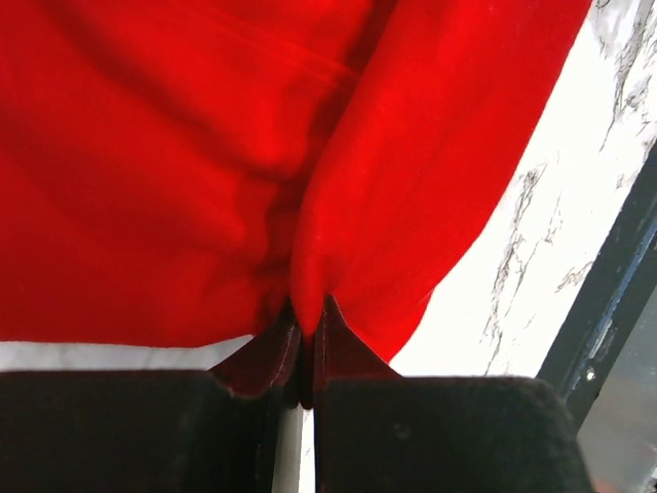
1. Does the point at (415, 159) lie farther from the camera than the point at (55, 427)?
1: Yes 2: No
1
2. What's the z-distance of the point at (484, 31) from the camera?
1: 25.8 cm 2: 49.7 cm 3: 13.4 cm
3
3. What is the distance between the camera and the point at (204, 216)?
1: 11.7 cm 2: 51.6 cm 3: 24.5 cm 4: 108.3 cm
1
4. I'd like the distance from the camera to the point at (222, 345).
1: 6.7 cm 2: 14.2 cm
2
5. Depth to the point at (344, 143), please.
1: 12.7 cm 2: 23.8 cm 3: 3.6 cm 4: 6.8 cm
1
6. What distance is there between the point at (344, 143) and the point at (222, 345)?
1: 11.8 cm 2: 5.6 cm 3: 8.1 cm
3
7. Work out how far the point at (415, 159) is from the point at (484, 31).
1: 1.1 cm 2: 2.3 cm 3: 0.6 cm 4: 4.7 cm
4
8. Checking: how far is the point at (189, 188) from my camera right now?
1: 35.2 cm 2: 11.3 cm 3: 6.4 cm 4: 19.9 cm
2
